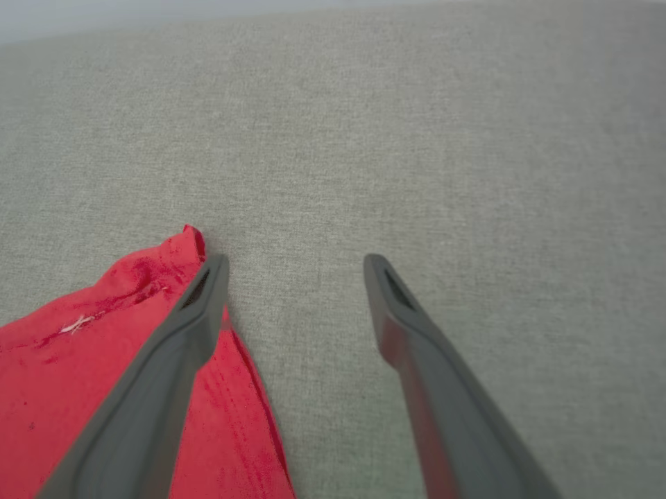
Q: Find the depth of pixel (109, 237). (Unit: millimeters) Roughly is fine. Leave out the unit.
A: 186
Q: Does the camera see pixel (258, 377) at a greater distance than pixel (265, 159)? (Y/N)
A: N
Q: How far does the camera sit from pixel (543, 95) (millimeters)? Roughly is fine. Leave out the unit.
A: 224
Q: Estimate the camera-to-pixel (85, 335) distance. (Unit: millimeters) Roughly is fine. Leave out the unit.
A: 161
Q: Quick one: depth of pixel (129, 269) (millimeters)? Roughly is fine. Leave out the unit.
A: 165
